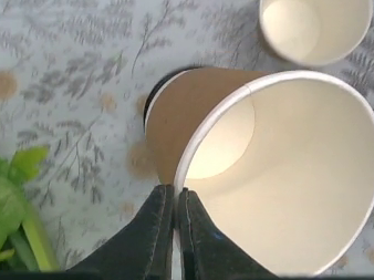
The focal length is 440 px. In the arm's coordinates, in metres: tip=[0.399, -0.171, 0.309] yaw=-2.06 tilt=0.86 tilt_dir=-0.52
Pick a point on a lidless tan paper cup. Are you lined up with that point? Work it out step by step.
Lidless tan paper cup: at (278, 166)
Spot straight below the gripper: (170, 158)
Gap right in the picture ≈ 0.050 m
Gap up in the picture ≈ 0.008 m
Picture right, in the arm's axes = (cos(yaw), sin(yaw)) = (cos(-2.06), sin(-2.06)) = (-0.470, -0.883)
Picture up, in the arm's axes = (-sin(yaw), cos(yaw)) = (0.883, -0.470)
Move = gap right × picture right + gap up × picture up = 0.050 × (-0.470, -0.883) + 0.008 × (0.883, -0.470) = (-0.016, -0.048) m
Target = tip + move = (0.399, -0.171) + (-0.016, -0.048) = (0.383, -0.219) m
Length of the move = √((-0.016)² + (-0.048)²) = 0.051 m
Lined up (within 0.02 m)? 0.051 ≥ 0.02, so no
